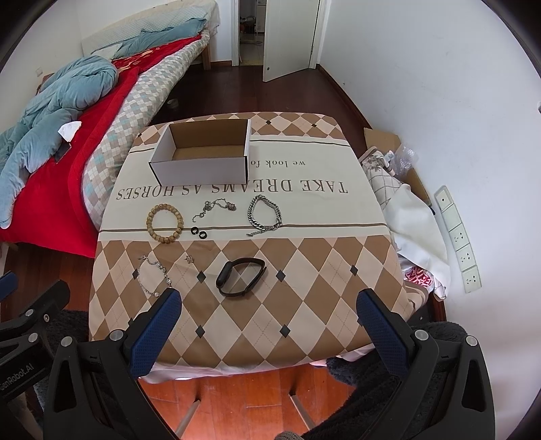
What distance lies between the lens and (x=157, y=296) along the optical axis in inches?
11.01

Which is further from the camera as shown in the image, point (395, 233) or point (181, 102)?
point (181, 102)

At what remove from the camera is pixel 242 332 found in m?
0.27

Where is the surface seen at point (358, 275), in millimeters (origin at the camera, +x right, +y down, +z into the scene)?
(148, 74, 317)

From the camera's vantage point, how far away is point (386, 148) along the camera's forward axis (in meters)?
0.85

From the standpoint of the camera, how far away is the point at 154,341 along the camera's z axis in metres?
0.07

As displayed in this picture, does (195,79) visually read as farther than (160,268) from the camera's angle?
Yes

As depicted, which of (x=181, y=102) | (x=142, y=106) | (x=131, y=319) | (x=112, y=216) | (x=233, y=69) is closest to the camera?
(x=131, y=319)

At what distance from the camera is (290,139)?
1.515 ft

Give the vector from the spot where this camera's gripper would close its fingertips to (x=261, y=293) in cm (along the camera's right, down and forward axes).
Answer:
(-1.2, 5.7, 16.9)

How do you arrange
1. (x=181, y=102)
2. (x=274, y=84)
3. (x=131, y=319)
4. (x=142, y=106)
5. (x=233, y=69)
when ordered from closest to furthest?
(x=131, y=319) < (x=142, y=106) < (x=181, y=102) < (x=274, y=84) < (x=233, y=69)

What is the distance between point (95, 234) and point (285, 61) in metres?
2.03

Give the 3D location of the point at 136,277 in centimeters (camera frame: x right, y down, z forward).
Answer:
(-22.2, 7.8, 29.2)

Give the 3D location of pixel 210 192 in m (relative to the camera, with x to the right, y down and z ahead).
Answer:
(-0.111, -0.071, 0.378)

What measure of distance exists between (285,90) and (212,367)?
1.85 metres

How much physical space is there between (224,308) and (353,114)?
5.407ft

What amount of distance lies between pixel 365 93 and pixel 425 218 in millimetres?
1022

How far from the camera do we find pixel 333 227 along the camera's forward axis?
1.170ft

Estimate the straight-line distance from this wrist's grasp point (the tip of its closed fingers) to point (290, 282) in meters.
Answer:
0.19

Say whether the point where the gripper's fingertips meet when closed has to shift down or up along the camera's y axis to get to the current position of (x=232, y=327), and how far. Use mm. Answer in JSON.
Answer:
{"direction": "down", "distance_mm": 101}

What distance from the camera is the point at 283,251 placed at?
330 mm

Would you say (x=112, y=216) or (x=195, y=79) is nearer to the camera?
(x=112, y=216)

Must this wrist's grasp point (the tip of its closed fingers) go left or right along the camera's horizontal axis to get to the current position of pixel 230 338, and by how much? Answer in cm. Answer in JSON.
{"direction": "left", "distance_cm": 5.5}

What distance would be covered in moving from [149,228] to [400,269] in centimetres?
45.9

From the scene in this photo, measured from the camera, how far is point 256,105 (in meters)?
1.31

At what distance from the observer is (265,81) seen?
60.01 inches

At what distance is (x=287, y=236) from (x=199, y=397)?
0.67 meters
